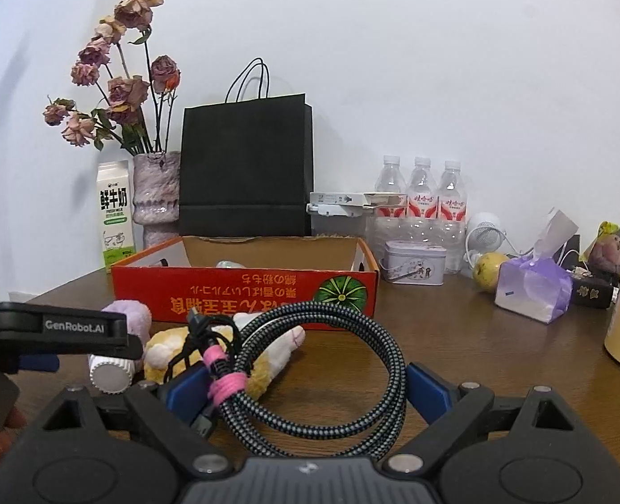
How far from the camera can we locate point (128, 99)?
50.3 cm

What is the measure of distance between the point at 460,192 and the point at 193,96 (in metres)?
0.620

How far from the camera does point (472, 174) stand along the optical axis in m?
0.625

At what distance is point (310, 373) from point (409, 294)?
272 mm

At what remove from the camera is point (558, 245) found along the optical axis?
421 mm

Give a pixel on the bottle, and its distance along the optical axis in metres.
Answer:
(111, 375), 0.217 metres

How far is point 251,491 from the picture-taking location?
0.044 m

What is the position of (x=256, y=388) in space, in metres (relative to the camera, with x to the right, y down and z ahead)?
(-0.036, 0.091, 0.209)

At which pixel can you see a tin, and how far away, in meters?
[414, 262], 0.544 meters

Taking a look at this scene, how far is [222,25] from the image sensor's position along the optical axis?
25.17 inches

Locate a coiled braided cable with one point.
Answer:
(322, 367)

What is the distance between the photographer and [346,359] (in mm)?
305

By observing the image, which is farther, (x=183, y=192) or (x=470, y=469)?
(x=183, y=192)

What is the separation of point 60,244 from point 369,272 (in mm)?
976

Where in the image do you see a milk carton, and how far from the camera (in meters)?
(117, 216), 0.603 meters

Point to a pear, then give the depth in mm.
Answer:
(489,267), 483 mm

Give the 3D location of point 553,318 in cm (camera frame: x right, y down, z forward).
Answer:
(34.6, 8.4, 37.2)

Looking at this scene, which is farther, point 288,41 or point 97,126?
point 288,41

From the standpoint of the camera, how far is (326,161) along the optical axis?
67.3 cm

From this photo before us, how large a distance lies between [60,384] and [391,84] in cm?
73.1

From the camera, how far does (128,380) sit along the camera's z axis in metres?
0.226

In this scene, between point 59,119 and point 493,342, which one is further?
point 59,119

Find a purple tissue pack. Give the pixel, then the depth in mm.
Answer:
(532, 287), 393 mm
